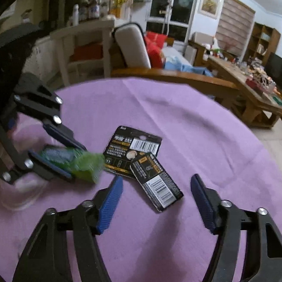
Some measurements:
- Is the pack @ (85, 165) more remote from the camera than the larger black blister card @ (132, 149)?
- No
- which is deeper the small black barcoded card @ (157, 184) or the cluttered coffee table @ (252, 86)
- The cluttered coffee table
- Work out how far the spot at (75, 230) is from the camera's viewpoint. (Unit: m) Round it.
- 0.05 m
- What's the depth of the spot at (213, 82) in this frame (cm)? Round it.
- 71 cm
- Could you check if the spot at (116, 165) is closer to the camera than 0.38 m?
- Yes
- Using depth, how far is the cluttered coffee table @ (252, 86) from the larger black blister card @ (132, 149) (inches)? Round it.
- 70 in
